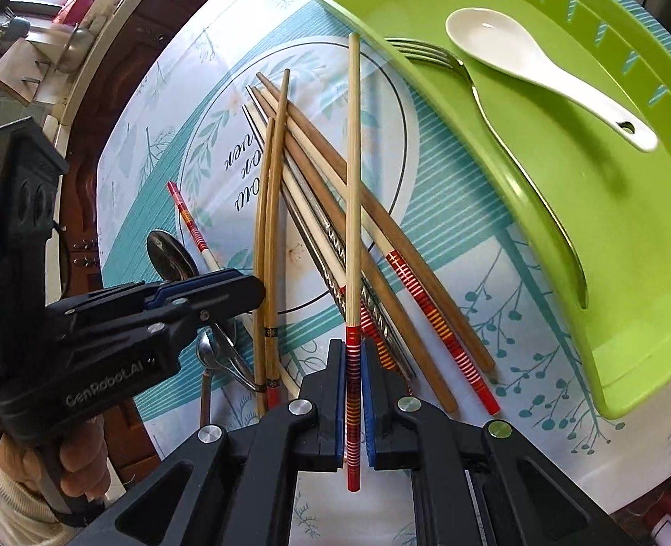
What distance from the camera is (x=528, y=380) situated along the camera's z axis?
0.348ft

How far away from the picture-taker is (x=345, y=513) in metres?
0.151

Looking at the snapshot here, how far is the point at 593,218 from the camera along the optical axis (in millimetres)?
88

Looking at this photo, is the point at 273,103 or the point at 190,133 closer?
the point at 273,103

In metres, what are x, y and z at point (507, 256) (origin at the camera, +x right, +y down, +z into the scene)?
(0.075, -0.007, 0.112)

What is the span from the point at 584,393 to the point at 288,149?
20.8 cm

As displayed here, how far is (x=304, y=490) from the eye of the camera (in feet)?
0.545

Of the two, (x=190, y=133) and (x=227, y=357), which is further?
(x=190, y=133)

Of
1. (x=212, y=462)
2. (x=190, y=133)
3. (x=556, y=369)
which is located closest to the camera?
(x=212, y=462)

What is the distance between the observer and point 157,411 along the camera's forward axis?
26.3 centimetres

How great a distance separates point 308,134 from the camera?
158mm

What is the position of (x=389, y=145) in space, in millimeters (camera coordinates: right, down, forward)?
(27, -65, 137)

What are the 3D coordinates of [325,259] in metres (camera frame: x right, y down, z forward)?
(-0.005, -0.007, 0.153)

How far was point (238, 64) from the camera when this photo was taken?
19.6 cm

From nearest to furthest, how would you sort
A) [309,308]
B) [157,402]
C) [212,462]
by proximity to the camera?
[212,462]
[309,308]
[157,402]

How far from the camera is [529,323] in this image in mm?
107

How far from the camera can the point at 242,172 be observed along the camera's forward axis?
18.6cm

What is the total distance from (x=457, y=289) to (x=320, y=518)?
0.191 meters

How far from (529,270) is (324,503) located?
19.5 cm

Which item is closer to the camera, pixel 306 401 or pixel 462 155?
pixel 306 401

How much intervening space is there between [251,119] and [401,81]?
4.23 inches

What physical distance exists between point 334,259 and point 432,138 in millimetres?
79

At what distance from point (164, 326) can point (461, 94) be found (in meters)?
0.169
